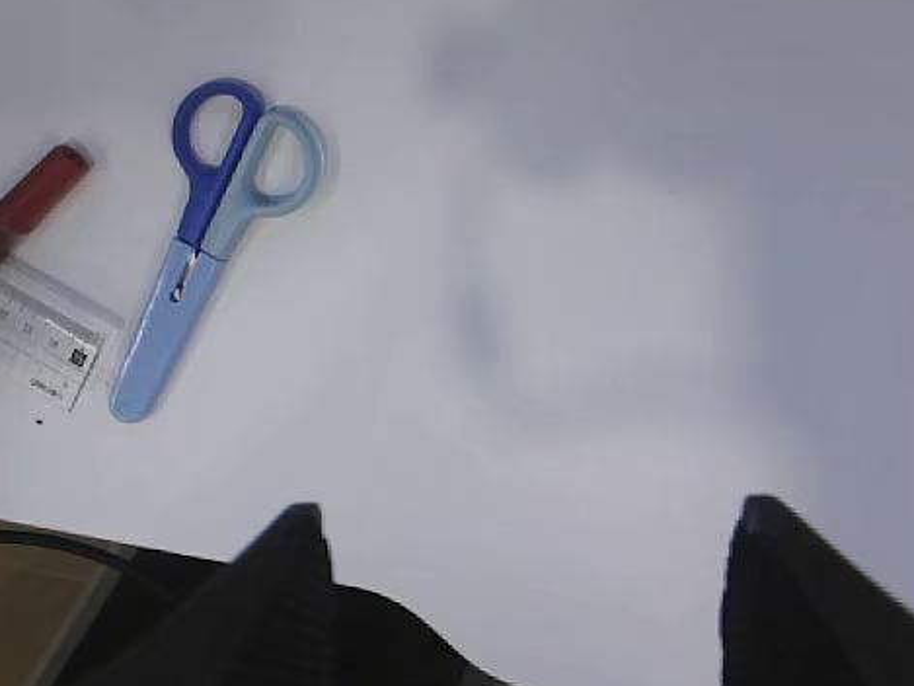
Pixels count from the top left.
left or right of the gripper, the blue scissors? Tell me briefly.
To grasp the blue scissors, the jaws have to slide left.
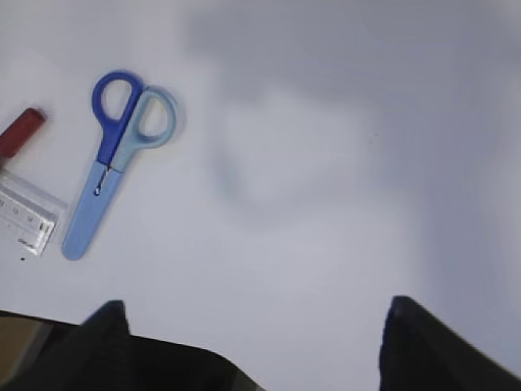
left or right of the gripper, the ruler? Tell me briefly.
To grasp the ruler, the jaws have to slide left.
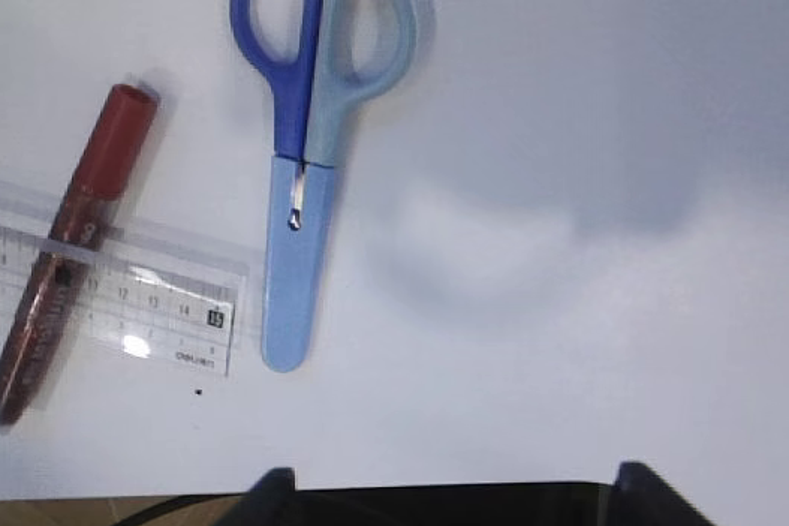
left or right of the gripper, the blue scissors? Tell me briefly.
To grasp the blue scissors, the jaws have to slide left.
